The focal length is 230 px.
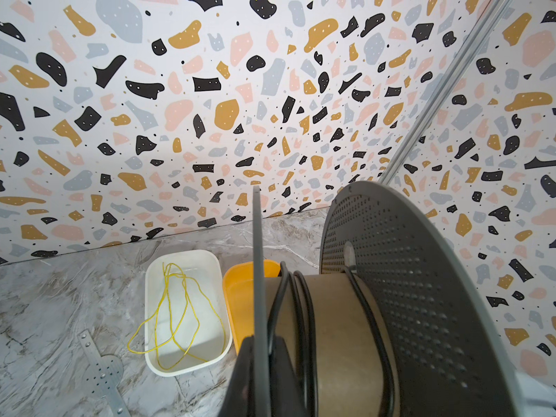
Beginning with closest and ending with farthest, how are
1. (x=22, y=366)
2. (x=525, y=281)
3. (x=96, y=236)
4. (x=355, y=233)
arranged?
(x=355, y=233), (x=22, y=366), (x=96, y=236), (x=525, y=281)

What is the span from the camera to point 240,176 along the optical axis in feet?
2.11

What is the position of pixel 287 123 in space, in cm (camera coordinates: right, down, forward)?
(2.1, -19.5, 59.1)

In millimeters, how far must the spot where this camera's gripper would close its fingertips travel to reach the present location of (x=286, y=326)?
22

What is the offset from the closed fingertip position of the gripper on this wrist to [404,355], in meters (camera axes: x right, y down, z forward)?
(0.059, 0.003, 0.007)

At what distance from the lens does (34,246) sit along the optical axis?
1.703 ft

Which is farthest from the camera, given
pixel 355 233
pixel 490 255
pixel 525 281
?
pixel 490 255

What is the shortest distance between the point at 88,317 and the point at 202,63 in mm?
541

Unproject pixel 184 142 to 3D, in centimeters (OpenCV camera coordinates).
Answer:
(-20.6, -13.4, 51.0)

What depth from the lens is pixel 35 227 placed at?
1.608 feet

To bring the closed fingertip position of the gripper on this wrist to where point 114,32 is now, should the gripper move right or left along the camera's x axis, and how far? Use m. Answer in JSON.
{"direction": "left", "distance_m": 0.240}

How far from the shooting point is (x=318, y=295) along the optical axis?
12.5cm

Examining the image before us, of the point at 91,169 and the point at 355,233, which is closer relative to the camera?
the point at 355,233

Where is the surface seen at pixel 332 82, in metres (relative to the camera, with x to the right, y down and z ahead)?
(0.125, -0.274, 0.568)

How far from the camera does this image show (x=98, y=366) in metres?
0.42

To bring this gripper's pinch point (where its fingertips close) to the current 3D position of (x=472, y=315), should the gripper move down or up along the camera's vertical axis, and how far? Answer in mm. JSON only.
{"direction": "up", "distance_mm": 26}

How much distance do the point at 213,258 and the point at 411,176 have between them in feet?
2.35

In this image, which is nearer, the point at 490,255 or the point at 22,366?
the point at 22,366

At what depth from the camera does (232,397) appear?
0.06 metres

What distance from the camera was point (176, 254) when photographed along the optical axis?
0.55m

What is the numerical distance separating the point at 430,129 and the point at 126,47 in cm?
82.4

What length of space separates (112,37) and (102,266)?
467 millimetres

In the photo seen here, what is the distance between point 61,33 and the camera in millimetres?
326

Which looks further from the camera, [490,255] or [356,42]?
[490,255]

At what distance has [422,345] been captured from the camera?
0.294 ft

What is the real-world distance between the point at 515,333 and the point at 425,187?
0.44 m

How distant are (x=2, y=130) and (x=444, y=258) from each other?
0.59 meters
